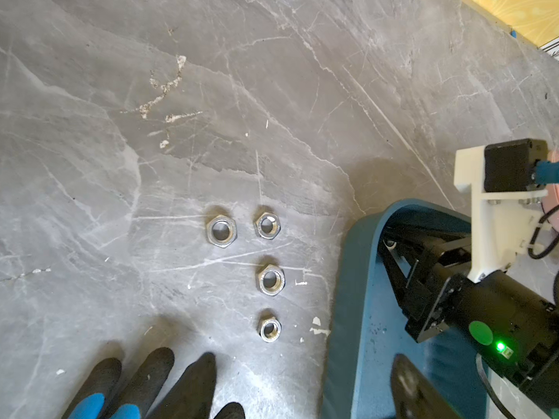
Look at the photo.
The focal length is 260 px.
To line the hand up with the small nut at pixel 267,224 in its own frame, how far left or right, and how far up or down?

1.1 inches left, 0.9 inches down

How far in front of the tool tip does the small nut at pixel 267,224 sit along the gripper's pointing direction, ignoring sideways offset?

Roughly 5.9 inches

